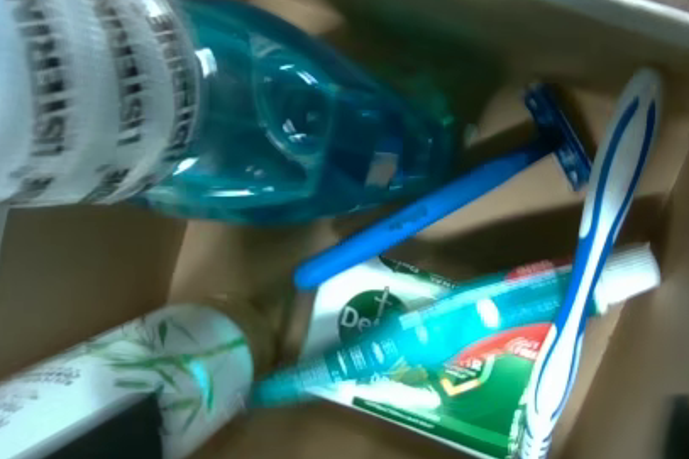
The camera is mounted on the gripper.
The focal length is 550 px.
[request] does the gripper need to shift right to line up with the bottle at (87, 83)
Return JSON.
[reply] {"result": false}
